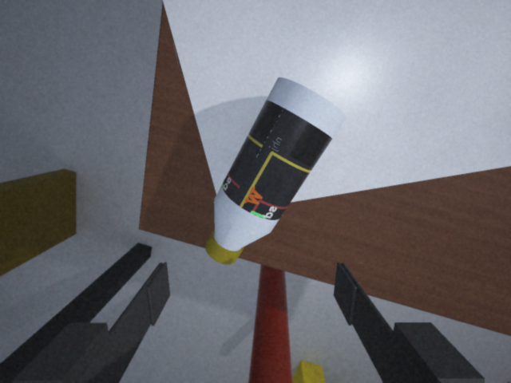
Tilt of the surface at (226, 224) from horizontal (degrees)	32°
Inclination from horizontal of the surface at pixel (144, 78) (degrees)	0°
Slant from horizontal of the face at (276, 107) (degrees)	41°
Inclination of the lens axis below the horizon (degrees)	72°
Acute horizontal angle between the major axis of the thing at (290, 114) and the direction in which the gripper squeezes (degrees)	62°
